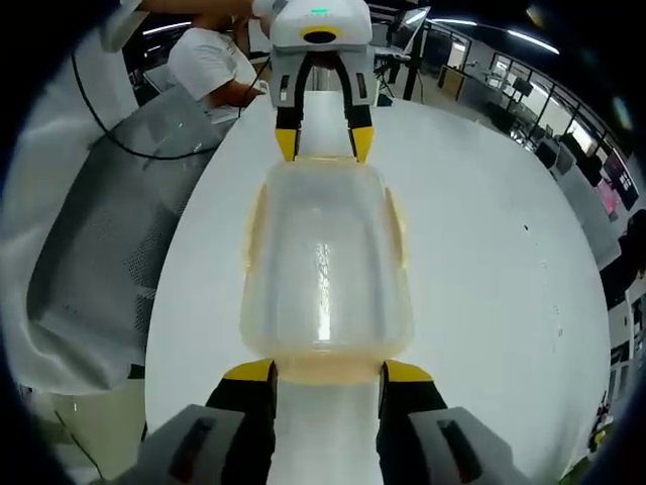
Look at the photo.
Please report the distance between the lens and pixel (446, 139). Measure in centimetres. 38.6 cm.
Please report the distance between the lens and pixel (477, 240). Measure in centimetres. 24.6 cm.
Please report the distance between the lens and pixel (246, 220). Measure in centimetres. 24.9 cm.
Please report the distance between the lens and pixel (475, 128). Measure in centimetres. 47.3 cm.
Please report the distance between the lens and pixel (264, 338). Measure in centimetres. 16.0 cm.
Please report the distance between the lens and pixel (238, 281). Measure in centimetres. 21.2 cm.
